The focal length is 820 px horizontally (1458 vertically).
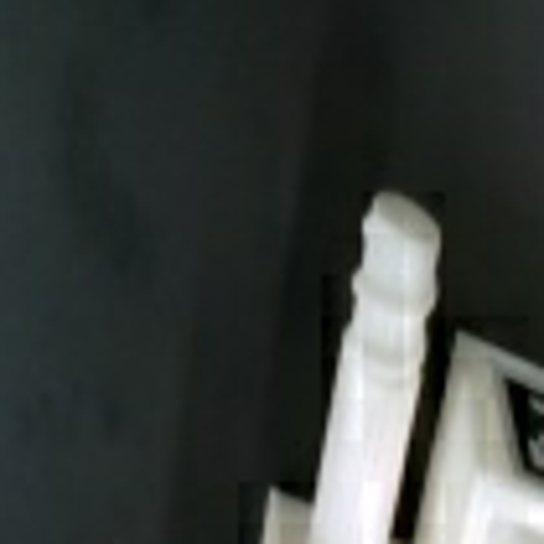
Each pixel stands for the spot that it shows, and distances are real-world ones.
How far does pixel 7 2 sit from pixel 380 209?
69 millimetres

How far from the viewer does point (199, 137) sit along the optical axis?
6.10 inches

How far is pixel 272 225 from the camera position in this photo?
158 mm

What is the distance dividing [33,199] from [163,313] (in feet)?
0.09

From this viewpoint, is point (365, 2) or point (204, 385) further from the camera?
point (204, 385)

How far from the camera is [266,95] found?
15.2 cm

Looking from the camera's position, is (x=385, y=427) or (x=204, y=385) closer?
(x=385, y=427)

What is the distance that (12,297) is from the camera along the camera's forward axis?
6.53 inches

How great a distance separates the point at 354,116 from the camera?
15.1cm

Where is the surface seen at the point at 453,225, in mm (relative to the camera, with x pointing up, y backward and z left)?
(5, -154, -35)

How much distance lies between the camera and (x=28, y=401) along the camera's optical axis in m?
0.17

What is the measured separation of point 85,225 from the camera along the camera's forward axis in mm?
161

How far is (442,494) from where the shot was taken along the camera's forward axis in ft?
0.50

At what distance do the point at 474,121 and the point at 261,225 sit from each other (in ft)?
0.14

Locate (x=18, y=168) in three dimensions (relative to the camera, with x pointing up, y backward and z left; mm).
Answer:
(11, -160, 47)

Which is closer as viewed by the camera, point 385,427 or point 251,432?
point 385,427

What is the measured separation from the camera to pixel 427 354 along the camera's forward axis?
161 millimetres

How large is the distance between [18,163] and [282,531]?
0.06m

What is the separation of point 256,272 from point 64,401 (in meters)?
0.04

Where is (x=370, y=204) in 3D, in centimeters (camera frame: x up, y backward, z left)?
(0.7, -15.5, -1.9)

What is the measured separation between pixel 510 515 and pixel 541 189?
0.04 metres
